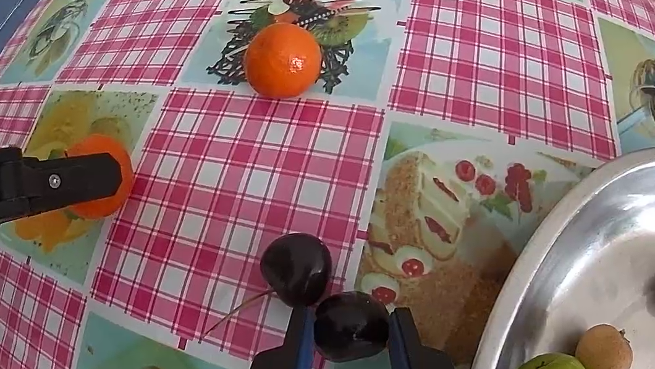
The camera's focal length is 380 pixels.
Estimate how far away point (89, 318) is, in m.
0.152
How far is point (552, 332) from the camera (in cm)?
13.4
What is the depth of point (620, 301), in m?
0.136
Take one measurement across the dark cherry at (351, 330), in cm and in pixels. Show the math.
Actual size ≈ 2.5 cm
Opposite edges: (351, 291), (351, 361)
Size in pixels = 361 - 291 = 70 px
